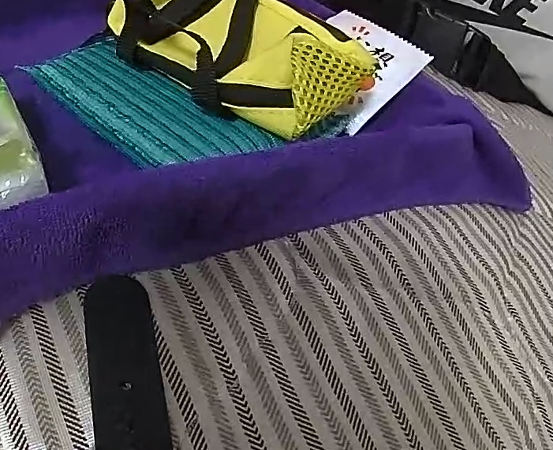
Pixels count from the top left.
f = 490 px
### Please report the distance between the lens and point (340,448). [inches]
5.1 inches

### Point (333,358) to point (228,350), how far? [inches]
1.4 inches

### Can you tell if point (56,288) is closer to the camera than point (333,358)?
yes

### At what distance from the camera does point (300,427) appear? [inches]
5.2 inches

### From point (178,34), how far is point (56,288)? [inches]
5.2 inches

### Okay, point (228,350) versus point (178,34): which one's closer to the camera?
point (228,350)

